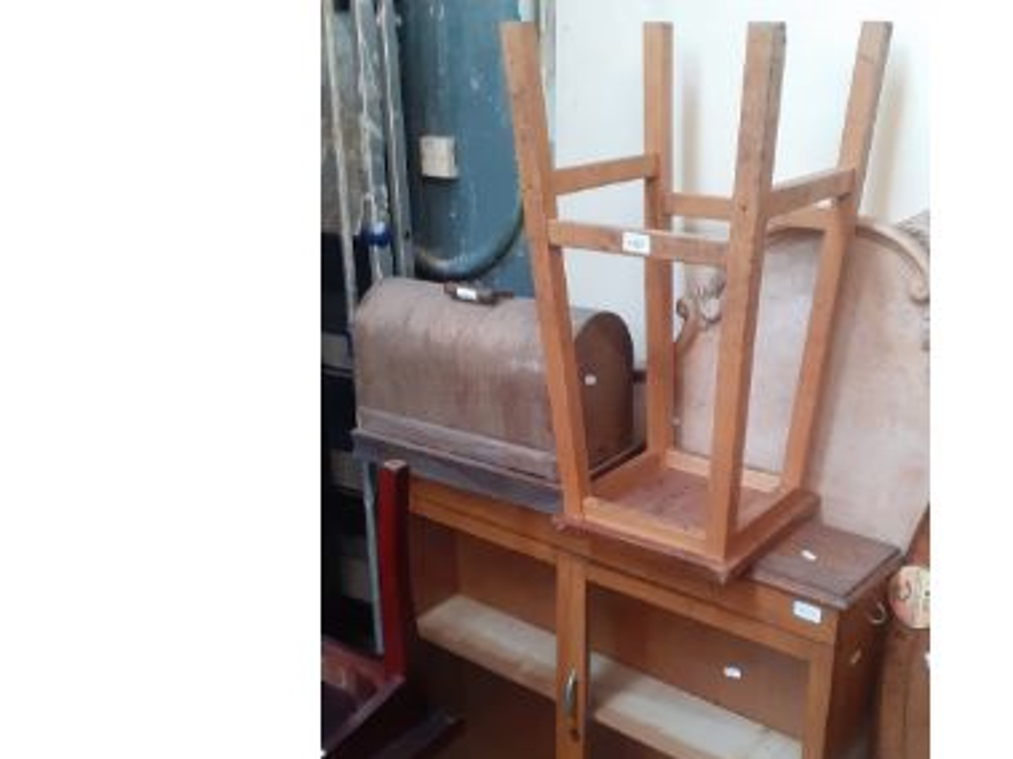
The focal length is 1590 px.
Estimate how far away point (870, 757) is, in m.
2.346
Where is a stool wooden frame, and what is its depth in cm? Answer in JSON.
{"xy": [827, 199], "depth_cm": 203.9}
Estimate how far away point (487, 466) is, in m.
2.314
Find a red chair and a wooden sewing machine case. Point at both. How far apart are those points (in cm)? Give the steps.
Red chair: pixel (386, 720), depth ≈ 224.3 cm
Wooden sewing machine case: pixel (482, 388), depth ≈ 227.5 cm
Difference across the image ≈ 48.9 cm
Depth difference = 227.5 - 224.3 = 3.2 cm
Distance = sqrt(difference across the image^2 + depth difference^2) = sqrt(48.9^2 + 3.2^2) = 49.0 cm
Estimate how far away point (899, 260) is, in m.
2.105
